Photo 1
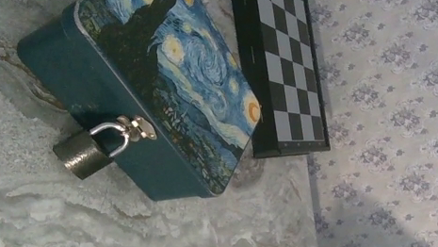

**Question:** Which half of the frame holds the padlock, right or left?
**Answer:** Left.

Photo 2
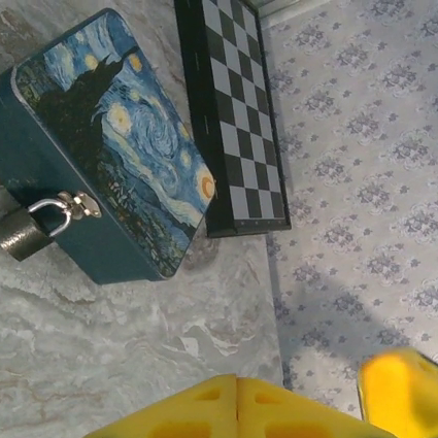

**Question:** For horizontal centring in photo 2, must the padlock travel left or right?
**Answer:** Right.

